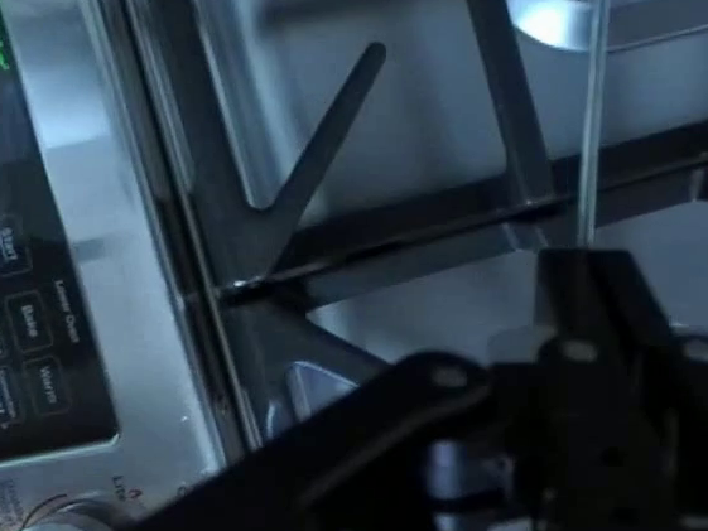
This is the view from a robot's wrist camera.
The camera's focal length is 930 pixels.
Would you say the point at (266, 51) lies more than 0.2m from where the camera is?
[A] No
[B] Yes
B

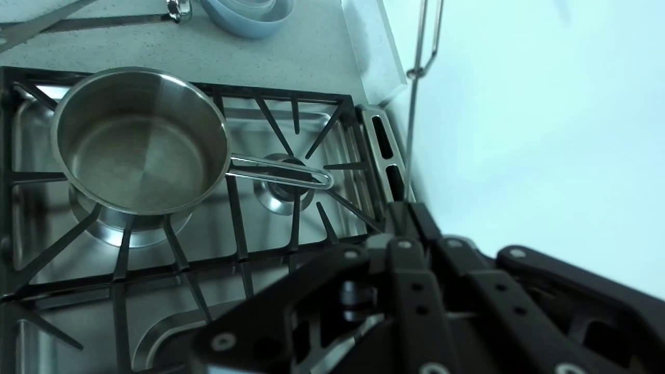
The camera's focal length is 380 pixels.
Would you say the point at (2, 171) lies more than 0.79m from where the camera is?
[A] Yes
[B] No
B

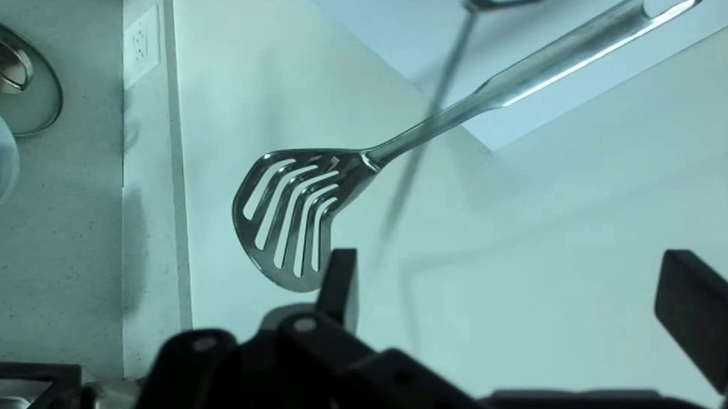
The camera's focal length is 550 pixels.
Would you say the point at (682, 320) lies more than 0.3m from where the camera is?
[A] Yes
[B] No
B

